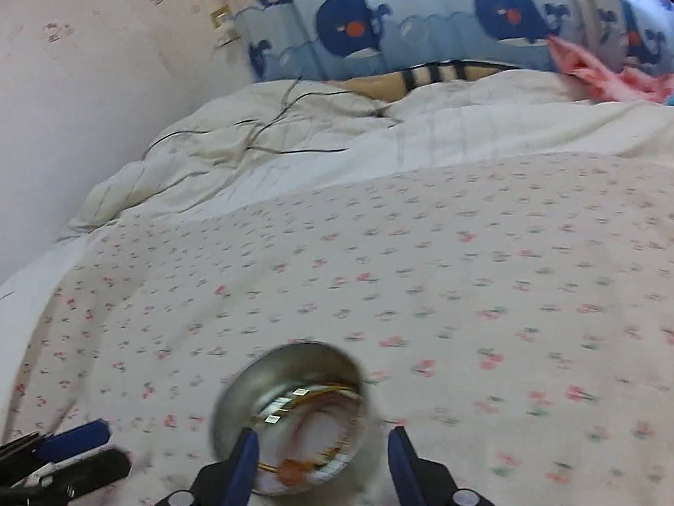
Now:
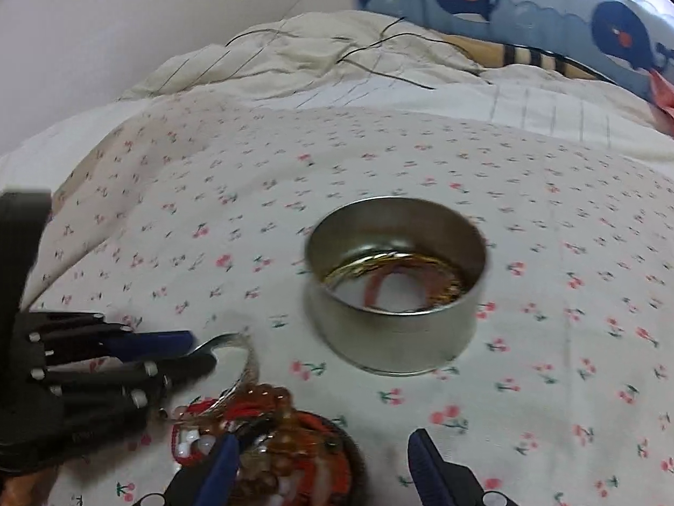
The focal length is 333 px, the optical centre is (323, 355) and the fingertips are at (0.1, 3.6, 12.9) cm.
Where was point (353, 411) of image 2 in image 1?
out of view
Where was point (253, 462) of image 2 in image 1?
out of view
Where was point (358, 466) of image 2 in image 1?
out of view
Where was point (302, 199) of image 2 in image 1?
[223, 342]
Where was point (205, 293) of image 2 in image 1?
[161, 456]
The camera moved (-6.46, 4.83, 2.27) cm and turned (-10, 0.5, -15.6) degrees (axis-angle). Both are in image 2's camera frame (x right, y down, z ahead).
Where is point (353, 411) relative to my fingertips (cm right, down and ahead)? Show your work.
Same point in image 1: out of view, so can't triangulate
Depth ≈ 16.5 cm
Right of the camera = (x - centre x) × depth / focal length = (353 - 323) × 16.5 / 333 = 1.5 cm
Down from the camera = (y - centre y) × depth / focal length = (411 - 355) × 16.5 / 333 = 2.8 cm
From the fingertips = (right, down, depth) - fingertips = (1.5, 2.8, 16.5) - (0.1, 3.6, 12.9) = (1.4, -0.8, 3.6) cm
Would closing now pinch that exact spot? no
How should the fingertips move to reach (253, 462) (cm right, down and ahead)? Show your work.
Same point in image 1: out of view, so can't triangulate
Depth ≈ 14.8 cm
Right of the camera ≈ -3.3 cm
Down from the camera ≈ 5.0 cm
From the fingertips = (right, down, depth) - fingertips = (-3.3, 5.0, 14.8) - (0.1, 3.6, 12.9) = (-3.4, 1.4, 1.9) cm
Would closing now pinch that exact spot? no
